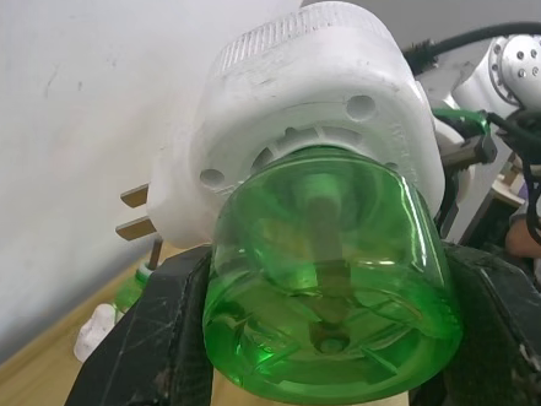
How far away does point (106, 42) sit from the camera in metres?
0.311

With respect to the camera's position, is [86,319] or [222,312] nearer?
[222,312]

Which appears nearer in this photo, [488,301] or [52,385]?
[488,301]

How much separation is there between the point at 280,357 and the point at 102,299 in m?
0.335

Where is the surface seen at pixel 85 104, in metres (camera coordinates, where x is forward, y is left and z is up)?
(0.318, 0.119, 0.063)

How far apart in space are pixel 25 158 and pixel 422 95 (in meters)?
0.251

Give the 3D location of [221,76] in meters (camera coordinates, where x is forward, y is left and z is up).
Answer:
(0.109, 0.011, 0.028)

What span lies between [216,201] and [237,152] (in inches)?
0.61

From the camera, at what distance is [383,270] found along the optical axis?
71 mm

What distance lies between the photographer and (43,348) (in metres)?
0.322

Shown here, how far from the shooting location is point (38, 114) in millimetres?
279

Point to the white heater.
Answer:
(309, 96)

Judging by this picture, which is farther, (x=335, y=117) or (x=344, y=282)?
(x=335, y=117)

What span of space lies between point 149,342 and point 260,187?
3.4 centimetres

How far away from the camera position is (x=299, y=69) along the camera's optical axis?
0.094 meters

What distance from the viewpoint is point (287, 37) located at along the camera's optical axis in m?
0.106

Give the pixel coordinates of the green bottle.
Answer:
(326, 279)

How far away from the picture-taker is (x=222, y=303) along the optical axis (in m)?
0.075

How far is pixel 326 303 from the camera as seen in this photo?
0.244 feet
